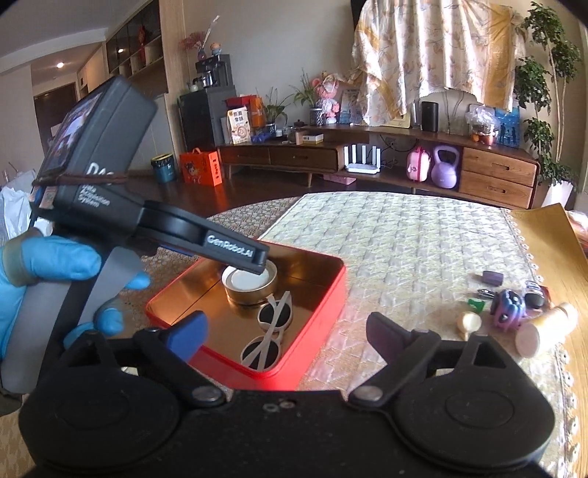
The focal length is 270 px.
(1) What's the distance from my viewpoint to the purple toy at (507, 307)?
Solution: Approximately 9.5 inches
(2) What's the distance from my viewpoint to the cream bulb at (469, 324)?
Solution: Approximately 10.3 inches
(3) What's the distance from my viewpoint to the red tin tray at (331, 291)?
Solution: Approximately 11.4 inches
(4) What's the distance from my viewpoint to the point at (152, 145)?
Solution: Approximately 112.1 inches
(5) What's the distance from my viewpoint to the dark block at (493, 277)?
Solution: Approximately 12.9 inches
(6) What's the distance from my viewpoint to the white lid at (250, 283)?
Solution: Approximately 14.3 inches
